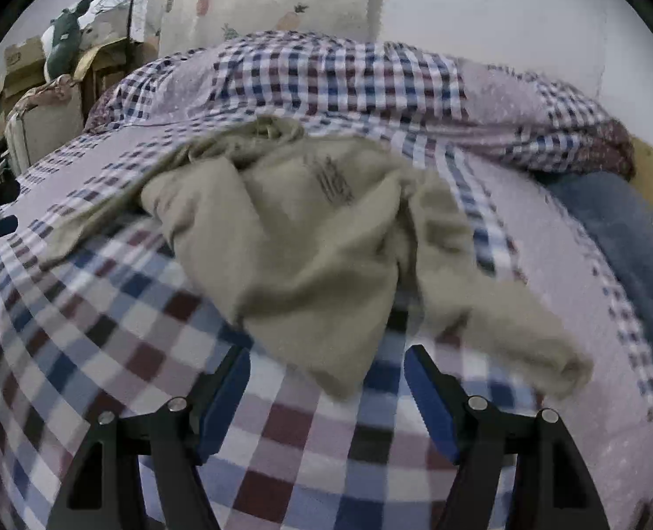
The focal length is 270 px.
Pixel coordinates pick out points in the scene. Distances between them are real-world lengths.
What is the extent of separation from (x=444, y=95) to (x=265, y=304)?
23.68 inches

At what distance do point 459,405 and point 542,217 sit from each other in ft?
1.836

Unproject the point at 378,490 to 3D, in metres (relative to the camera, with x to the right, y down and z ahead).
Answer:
(0.034, 0.148, 0.130)

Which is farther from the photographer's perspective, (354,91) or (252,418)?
(354,91)

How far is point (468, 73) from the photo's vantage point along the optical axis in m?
0.469

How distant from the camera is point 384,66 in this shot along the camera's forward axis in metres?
0.496

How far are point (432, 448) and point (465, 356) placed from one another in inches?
3.51

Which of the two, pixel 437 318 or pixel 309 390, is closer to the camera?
pixel 309 390

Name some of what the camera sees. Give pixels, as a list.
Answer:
- pineapple-print cloth (268, 4)

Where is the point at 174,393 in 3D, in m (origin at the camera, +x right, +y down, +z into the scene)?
(-0.114, 0.094, 0.163)

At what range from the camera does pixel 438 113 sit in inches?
20.08

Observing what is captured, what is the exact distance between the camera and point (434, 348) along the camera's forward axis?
21.4cm

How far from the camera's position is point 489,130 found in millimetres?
500

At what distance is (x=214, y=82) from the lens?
526mm

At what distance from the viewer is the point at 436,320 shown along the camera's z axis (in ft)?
0.727

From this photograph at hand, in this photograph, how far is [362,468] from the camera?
0.143 m

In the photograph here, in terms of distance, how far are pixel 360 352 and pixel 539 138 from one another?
0.702m

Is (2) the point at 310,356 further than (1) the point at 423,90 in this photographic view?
No
